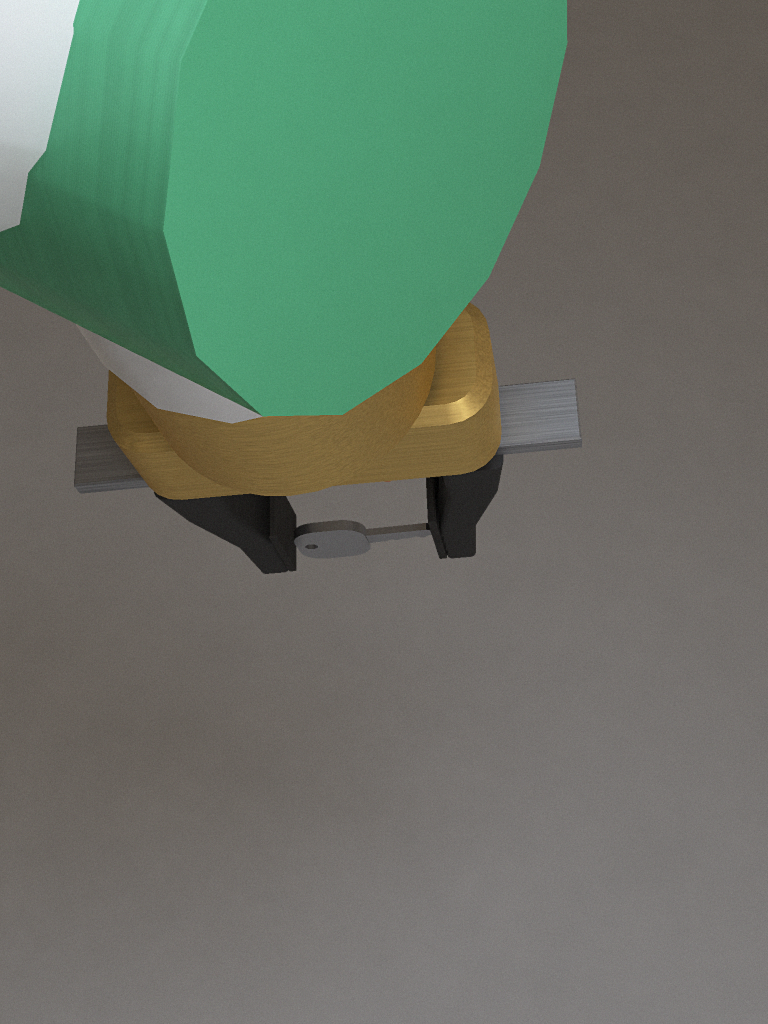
Compute the depth of pixel (638, 429) in camera coordinates. (Unit: inches)
46.1 inches.

Compute the depth of the key at (349, 537) in camera coordinates. (Unit: inches)
17.4 inches.

Compute the depth of pixel (431, 252) in camera coordinates. (Unit: inches)
9.4 inches.

